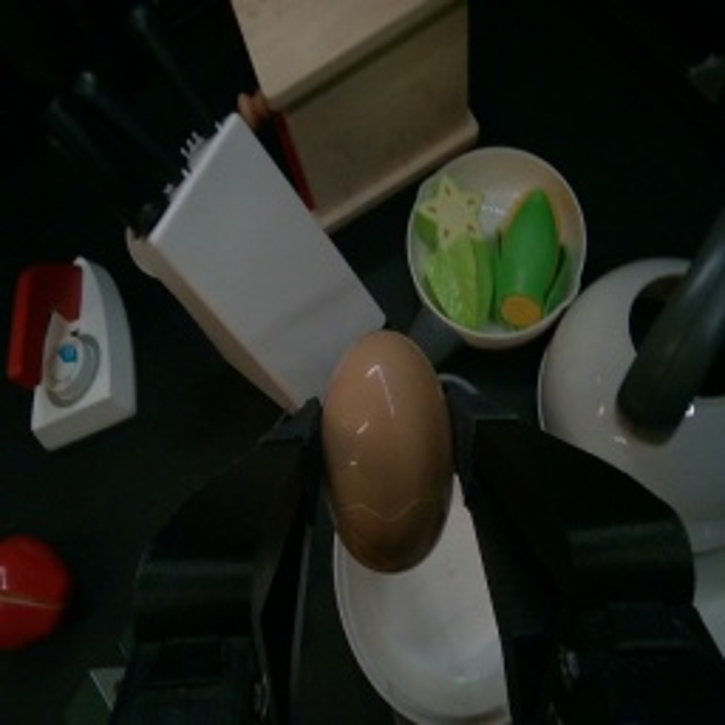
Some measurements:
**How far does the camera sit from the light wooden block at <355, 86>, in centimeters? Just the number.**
28.4

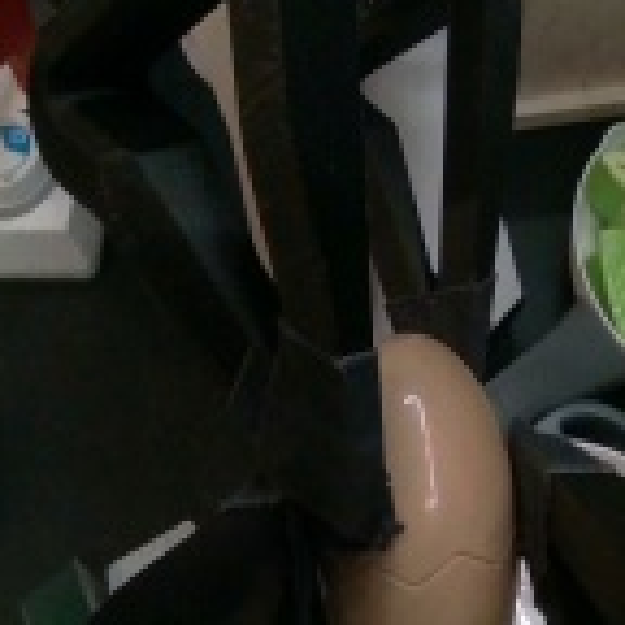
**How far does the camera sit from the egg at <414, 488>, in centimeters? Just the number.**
10.9

